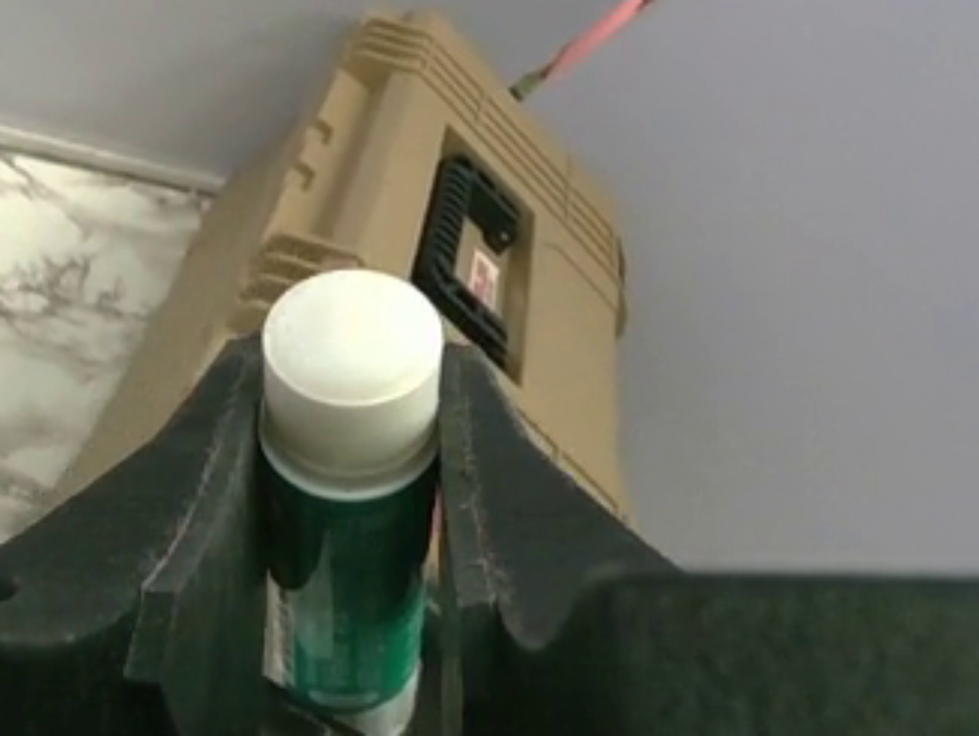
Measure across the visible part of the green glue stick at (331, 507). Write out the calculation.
True size ≈ 1.3 cm
Edge pixels: (268, 507), (430, 507)
Size in the image = 430 − 268 = 162 px
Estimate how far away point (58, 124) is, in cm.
76.0
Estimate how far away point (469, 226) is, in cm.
66.1
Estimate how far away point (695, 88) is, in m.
0.883
